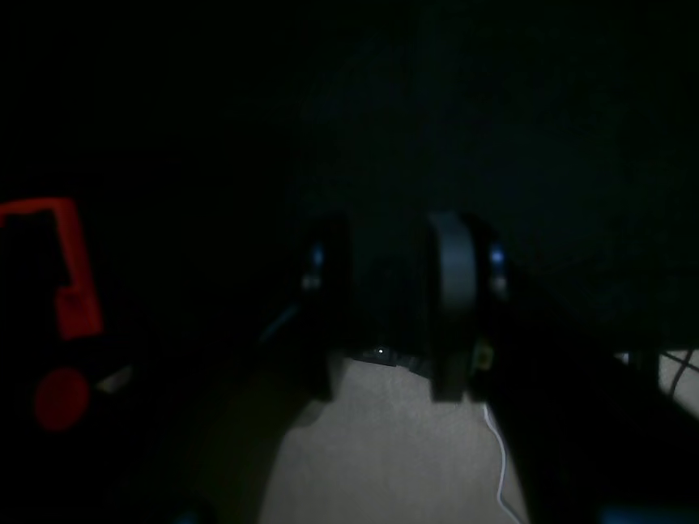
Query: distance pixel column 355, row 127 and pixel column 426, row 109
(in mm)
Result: around 25 millimeters
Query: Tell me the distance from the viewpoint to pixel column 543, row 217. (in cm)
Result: around 14.2 centimeters
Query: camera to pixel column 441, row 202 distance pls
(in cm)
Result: around 15.0 centimeters
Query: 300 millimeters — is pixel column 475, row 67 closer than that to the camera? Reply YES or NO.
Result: YES
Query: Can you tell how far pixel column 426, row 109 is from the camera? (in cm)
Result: around 14.7 centimeters
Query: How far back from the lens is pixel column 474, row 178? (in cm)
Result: around 14.6 centimeters
